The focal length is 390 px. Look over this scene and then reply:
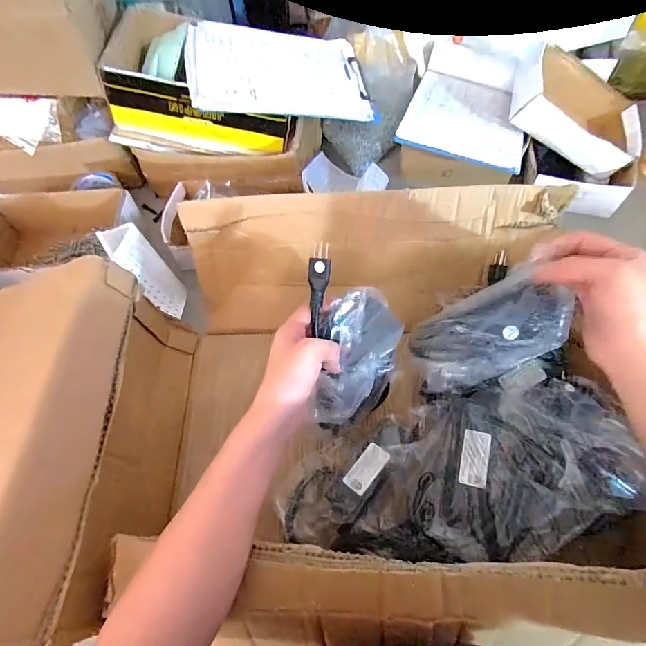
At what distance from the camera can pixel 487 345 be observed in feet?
1.483

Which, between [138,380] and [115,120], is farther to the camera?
[115,120]

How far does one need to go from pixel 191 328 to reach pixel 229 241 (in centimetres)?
15.5

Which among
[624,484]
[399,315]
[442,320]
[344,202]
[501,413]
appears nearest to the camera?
[624,484]

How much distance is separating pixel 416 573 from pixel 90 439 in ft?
1.053

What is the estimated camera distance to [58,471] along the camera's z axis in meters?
0.349

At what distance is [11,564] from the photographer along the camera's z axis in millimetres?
307

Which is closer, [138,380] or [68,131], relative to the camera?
[138,380]

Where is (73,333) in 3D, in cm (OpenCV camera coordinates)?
(-24.6, 1.0, 38.7)

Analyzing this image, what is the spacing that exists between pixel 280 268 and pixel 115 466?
335 millimetres

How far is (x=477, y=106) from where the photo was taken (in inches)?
29.66

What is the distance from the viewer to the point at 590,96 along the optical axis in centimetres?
75.1

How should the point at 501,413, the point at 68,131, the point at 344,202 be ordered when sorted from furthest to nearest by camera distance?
the point at 68,131 > the point at 344,202 > the point at 501,413

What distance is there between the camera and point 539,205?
1.716ft

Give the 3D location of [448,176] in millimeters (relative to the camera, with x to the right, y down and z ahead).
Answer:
(244, -285, 763)

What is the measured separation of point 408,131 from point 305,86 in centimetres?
19.7

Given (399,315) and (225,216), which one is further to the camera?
(399,315)

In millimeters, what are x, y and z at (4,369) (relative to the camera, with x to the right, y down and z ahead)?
(-381, 56, 468)

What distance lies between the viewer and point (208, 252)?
58.2 cm

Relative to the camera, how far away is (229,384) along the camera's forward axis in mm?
583

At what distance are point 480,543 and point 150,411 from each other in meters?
0.419

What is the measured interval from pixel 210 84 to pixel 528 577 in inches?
29.32

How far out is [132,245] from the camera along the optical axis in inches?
23.54
